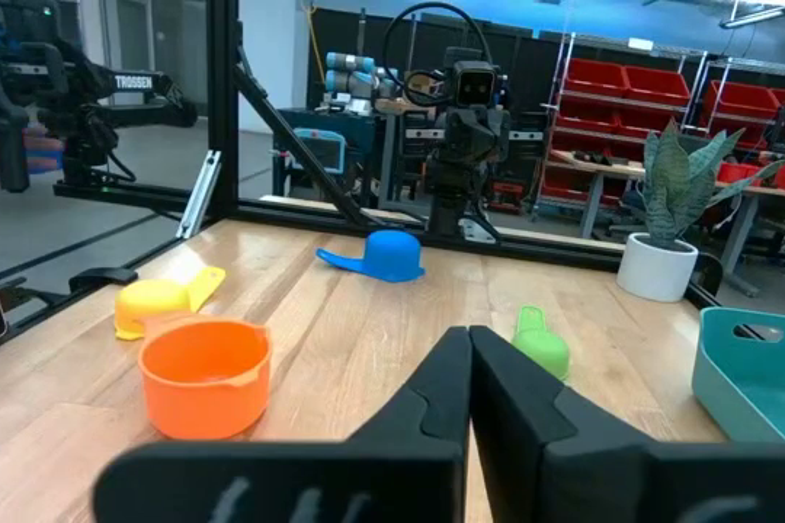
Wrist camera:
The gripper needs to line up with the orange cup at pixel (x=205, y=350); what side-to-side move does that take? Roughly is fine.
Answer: 7in to the left.
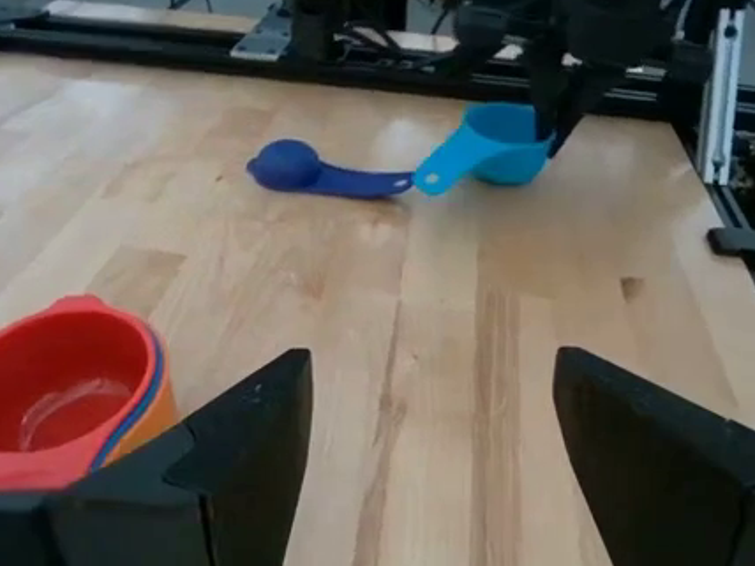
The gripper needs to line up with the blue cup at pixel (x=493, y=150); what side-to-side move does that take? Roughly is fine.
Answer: 3in to the right.
